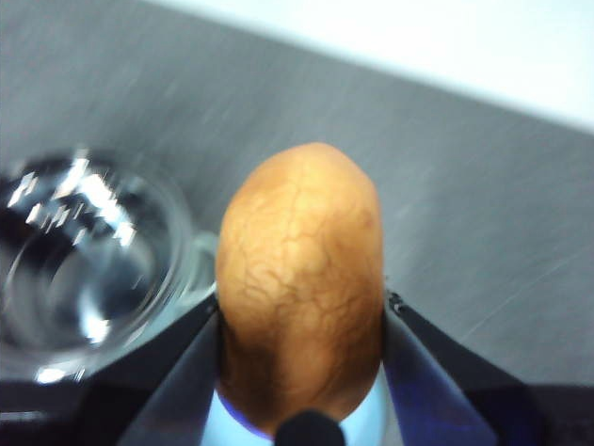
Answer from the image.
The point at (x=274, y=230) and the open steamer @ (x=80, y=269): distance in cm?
48.4
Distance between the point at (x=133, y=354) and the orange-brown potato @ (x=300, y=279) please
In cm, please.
4.0
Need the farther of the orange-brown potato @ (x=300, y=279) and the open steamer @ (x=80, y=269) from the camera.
open steamer
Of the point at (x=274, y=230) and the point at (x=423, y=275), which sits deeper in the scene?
point at (x=423, y=275)
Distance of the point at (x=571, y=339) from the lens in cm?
53.1
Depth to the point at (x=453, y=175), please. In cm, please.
63.5
